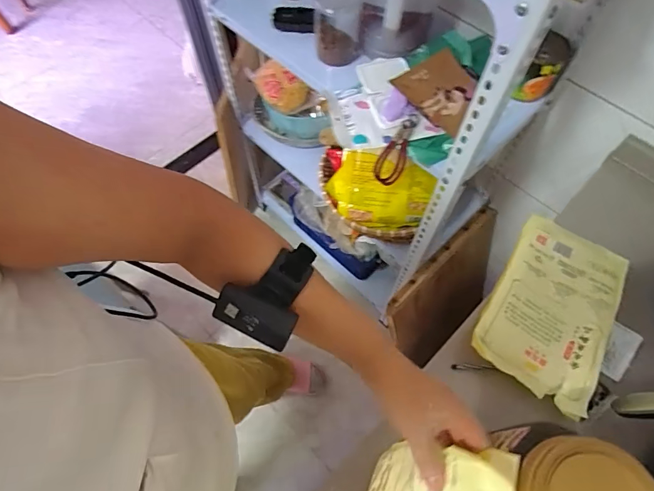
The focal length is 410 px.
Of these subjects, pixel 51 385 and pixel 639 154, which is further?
pixel 639 154

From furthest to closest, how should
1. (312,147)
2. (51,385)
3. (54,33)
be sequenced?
(54,33), (312,147), (51,385)

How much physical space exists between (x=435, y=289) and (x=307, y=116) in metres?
0.596

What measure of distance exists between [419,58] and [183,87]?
1.394 metres

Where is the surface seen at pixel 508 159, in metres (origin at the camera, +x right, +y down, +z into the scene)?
(0.423, -0.200, 0.957)

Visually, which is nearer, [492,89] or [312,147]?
[492,89]

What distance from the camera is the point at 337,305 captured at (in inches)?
15.59

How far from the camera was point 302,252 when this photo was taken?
1.304ft

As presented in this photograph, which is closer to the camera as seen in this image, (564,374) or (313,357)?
(564,374)

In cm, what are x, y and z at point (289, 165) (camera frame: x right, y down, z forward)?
(-11.3, -23.8, 122.7)

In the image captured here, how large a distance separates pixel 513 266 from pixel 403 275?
433 mm

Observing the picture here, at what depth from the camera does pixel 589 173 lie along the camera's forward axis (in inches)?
32.73

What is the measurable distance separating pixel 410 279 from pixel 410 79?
469 mm

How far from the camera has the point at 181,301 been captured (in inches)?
56.28

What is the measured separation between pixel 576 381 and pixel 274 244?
46.0 cm

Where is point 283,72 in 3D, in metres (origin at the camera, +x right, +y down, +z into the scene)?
(-0.111, -0.440, 1.047)

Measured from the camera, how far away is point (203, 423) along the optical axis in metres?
0.446

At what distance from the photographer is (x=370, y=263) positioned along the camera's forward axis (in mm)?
1311

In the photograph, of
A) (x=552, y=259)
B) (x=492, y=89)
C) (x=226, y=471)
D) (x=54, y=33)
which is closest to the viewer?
(x=226, y=471)

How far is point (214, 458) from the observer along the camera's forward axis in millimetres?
441

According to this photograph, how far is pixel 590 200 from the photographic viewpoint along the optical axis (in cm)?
85.1

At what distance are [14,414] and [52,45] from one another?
8.036ft

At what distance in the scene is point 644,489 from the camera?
1.088 feet
